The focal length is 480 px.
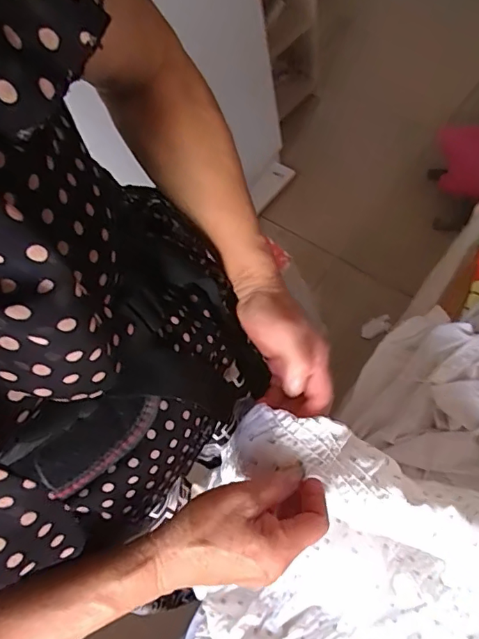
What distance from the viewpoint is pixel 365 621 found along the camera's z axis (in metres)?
0.433

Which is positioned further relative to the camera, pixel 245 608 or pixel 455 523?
pixel 245 608

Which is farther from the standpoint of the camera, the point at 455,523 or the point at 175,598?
the point at 175,598

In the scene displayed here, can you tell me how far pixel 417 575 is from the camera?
0.427 m

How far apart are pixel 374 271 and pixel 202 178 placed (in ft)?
3.279

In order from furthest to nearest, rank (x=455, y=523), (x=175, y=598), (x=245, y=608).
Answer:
(x=175, y=598), (x=245, y=608), (x=455, y=523)

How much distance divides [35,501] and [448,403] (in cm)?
42.1

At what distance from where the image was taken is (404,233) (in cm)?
142.9

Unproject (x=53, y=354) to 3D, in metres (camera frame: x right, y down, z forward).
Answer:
(-0.060, 0.013, 0.185)

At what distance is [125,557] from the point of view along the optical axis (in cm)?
29.5

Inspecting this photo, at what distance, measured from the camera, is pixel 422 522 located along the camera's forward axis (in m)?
0.358

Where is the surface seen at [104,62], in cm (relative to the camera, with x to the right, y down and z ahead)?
(-7.8, -16.2, 33.5)

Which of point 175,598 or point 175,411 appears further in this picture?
point 175,598

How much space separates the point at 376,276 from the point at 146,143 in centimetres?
99.9

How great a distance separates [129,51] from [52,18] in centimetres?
17.9

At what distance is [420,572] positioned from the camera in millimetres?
428

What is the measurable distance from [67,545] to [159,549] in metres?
0.073

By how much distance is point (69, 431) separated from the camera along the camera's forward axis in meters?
0.302

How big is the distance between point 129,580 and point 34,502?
109mm

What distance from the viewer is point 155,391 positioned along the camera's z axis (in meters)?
0.319

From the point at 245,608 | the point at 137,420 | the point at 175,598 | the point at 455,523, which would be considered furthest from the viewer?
the point at 175,598

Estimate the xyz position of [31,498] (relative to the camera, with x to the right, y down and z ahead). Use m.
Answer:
(-0.077, 0.072, 0.210)

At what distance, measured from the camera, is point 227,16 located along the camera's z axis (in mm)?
984
